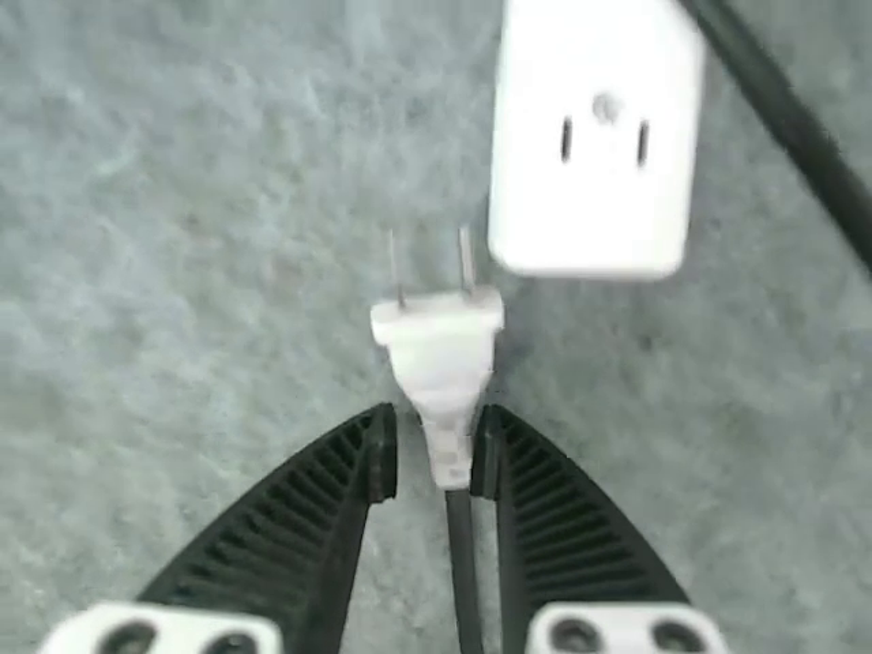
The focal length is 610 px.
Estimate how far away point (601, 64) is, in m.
0.093
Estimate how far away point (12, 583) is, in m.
0.134
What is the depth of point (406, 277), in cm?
12.1
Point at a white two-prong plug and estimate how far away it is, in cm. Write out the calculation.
Position in the image: (438, 337)
Opposite edges: (378, 343), (491, 367)
Size in the image = sqrt((491 - 378)^2 + (367 - 343)^2) = 116 px
True size: about 2.1 cm
Distance = focal length * true size / size in the image = 610 * 2.1 / 116 = 11.0 cm
